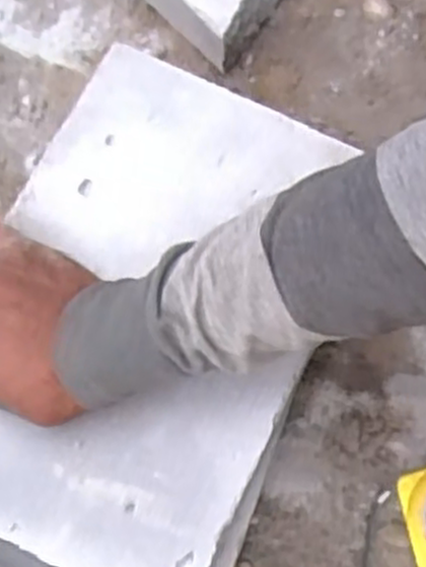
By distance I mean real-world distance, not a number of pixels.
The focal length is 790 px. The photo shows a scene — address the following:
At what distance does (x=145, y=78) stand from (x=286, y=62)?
0.202 metres

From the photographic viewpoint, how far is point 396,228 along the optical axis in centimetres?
31.1

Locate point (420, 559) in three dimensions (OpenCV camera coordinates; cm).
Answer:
(13.8, 18.2, 52.5)

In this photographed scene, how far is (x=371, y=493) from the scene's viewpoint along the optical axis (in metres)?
0.555

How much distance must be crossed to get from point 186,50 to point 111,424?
353 millimetres

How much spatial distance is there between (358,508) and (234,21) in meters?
0.373

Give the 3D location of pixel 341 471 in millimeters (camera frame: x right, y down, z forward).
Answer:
(92, 132, 561)

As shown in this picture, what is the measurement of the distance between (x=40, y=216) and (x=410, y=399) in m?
0.285

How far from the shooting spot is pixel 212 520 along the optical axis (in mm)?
439

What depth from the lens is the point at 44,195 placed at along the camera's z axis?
0.491 metres

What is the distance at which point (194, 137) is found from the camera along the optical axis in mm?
494

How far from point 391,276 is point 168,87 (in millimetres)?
239

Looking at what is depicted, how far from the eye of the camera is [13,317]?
1.396ft

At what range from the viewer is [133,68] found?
506 mm

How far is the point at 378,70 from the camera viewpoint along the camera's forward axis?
65.9cm

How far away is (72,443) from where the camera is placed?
0.457 meters

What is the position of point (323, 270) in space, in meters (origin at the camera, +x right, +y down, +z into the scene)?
(0.047, -0.006, 0.333)

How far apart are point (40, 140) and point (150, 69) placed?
0.185m
